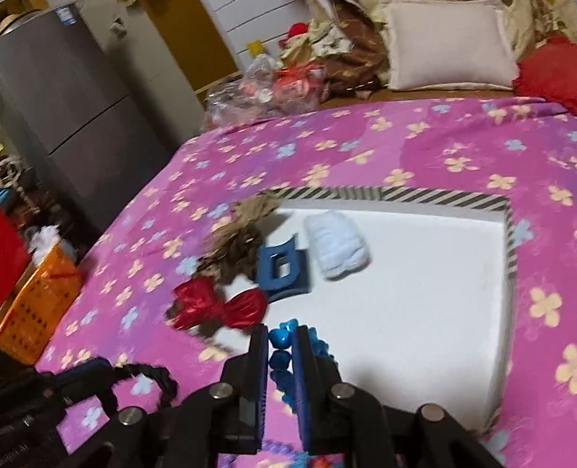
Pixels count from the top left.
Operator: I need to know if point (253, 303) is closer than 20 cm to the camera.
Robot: No
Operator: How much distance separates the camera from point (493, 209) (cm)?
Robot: 25.2 cm
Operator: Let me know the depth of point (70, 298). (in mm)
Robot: 507 mm
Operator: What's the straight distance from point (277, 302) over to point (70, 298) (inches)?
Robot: 20.6 in
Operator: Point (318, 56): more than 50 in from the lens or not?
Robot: No
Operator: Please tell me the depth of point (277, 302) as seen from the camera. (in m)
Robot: 0.301 m
